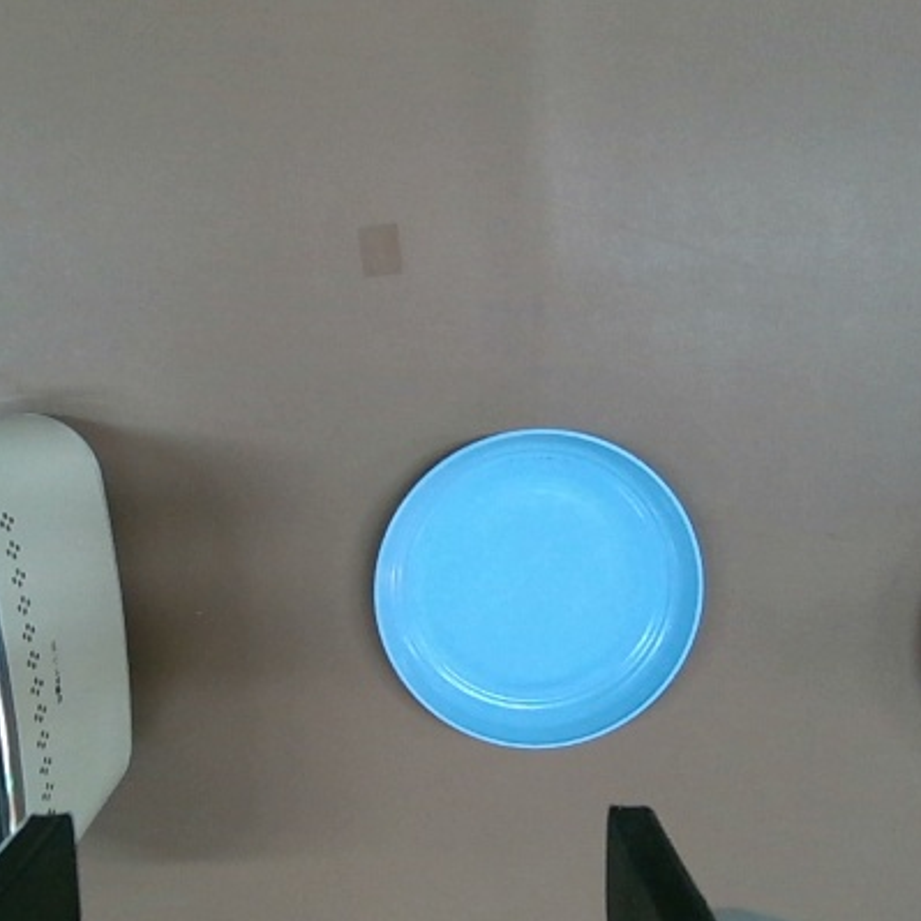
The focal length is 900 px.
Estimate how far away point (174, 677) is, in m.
0.572
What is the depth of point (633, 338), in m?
0.542
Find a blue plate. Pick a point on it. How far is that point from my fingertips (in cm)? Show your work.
Where the fingertips would meet: at (348, 826), depth ≈ 16.4 cm
Blue plate: at (538, 564), depth ≈ 55.6 cm
Forward = object depth − fingertip depth = 55.6 − 16.4 = 39.2 cm
Right of the fingertips ≈ 9.3 cm
Down from the fingertips ≈ -1.5 cm
Total distance = √(forward² + right² + down²) = √(39.2² + 9.3² + (-1.5)²) = 40.3 cm
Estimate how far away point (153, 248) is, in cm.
53.3
